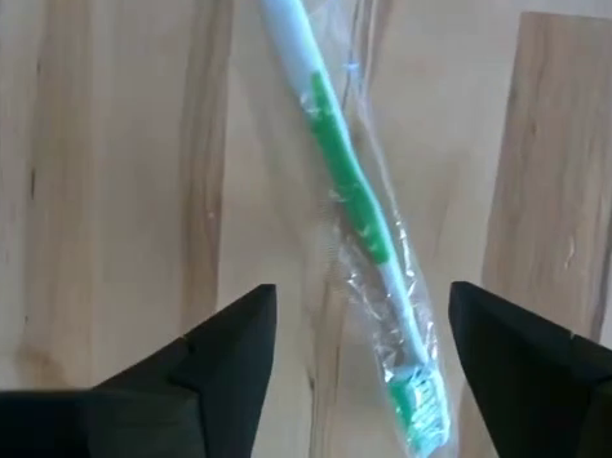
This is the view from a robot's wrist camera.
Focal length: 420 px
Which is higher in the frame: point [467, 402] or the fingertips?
the fingertips
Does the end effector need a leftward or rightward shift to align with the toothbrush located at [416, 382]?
right
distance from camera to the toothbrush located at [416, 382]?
approx. 5.3 in
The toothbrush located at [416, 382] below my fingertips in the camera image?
yes
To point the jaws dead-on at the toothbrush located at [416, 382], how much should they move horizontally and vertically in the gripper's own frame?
right by 0.7 in / down by 1.6 in
